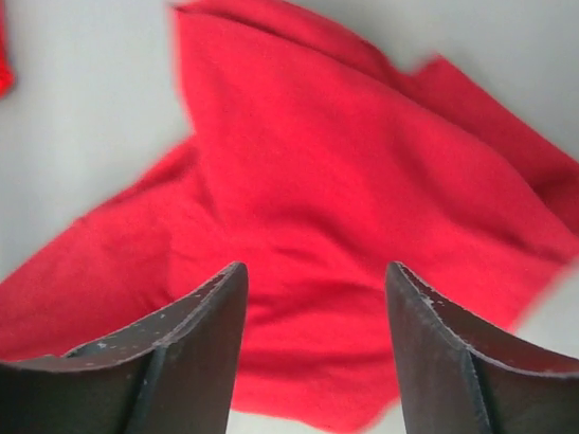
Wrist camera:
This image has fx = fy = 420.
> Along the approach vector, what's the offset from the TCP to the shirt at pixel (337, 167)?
~5.3 in
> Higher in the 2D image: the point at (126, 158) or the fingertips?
the point at (126, 158)
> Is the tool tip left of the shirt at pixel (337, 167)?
yes
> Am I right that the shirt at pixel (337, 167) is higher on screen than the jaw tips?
yes
